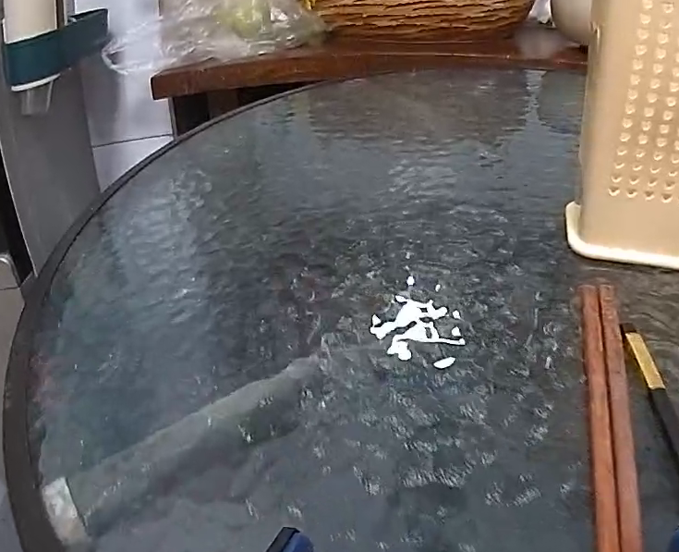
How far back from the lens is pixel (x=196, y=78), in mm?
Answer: 815 mm
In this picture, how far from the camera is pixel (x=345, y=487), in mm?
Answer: 172 mm
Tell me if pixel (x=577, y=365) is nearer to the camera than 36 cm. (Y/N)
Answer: Y
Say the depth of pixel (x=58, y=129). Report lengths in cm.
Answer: 83.2 cm
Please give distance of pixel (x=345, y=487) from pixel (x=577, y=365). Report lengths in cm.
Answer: 10.4 cm
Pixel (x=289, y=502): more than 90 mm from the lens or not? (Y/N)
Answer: Y
